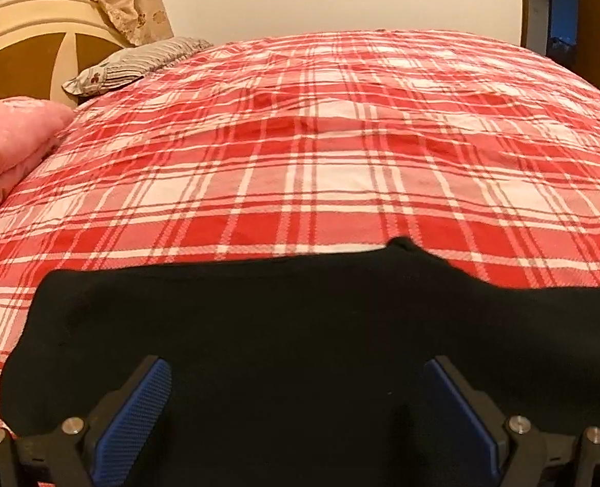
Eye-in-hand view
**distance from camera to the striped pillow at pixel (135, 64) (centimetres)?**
It's about 86.4 cm away.

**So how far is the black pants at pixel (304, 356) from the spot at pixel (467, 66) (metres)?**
Just about 0.727 m.

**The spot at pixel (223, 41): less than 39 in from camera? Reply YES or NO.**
NO.

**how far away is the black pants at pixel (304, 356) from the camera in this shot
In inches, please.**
Approximately 5.3 in.

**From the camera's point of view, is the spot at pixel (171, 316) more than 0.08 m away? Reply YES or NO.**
YES.

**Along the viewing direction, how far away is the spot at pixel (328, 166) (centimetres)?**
26.9 cm from the camera.

